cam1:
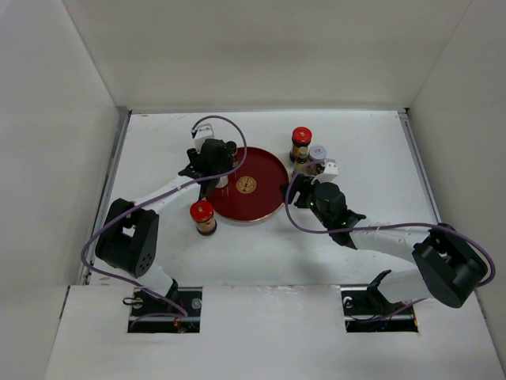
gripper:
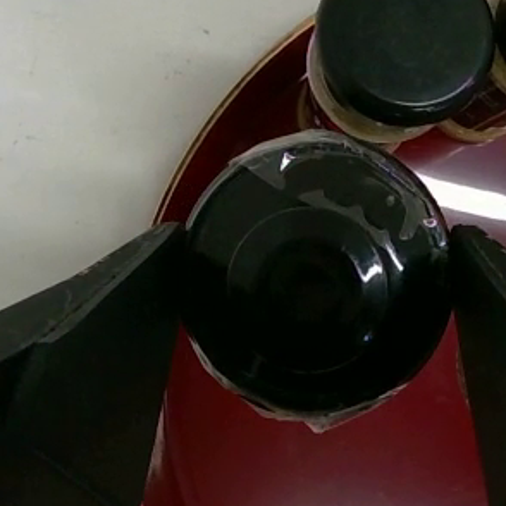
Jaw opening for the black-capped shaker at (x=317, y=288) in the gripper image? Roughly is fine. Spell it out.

six centimetres

